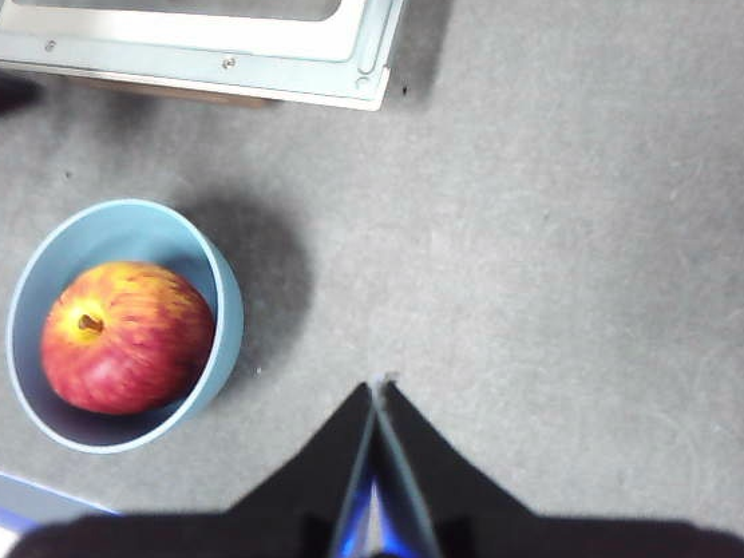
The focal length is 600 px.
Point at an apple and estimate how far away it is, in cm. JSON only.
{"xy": [125, 337], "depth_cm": 27.8}
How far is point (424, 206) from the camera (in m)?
0.318
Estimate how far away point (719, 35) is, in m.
0.291
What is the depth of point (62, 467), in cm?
35.0
